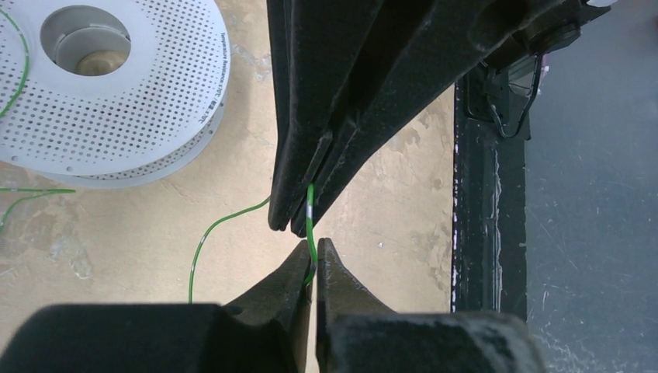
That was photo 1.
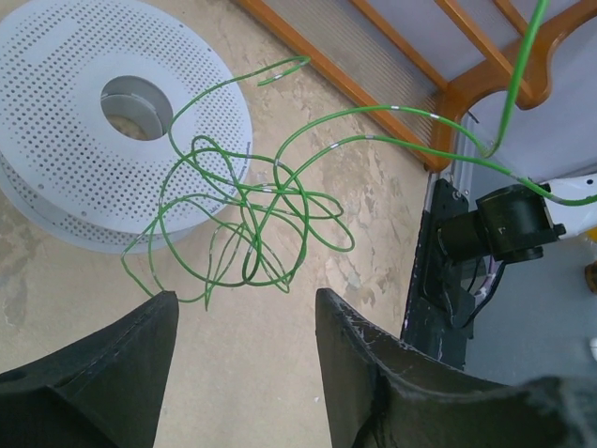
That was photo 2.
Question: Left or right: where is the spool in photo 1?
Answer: left

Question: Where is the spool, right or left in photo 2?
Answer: left

